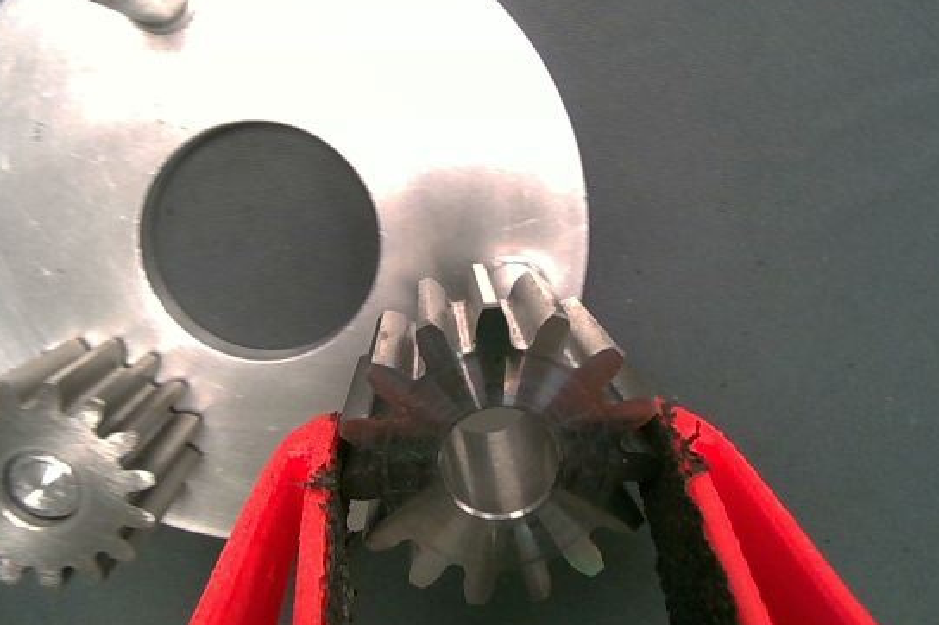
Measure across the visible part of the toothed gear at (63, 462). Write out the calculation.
Physical span: about 4.1 cm
Edges: (14, 369), (116, 561)
Span in the image = sqrt((116 - 14)^2 + (561 - 369)^2) = 217 px
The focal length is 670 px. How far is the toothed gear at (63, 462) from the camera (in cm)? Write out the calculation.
Depth = focal length * physical span / span in the image = 670 * 4.1 / 217 = 12.7 cm
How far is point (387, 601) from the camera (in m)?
0.162
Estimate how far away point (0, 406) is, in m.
0.119
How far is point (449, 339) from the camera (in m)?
0.087
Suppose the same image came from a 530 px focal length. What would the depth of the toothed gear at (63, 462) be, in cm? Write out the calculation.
Depth = focal length * physical span / span in the image = 530 * 4.1 / 217 = 10.0 cm
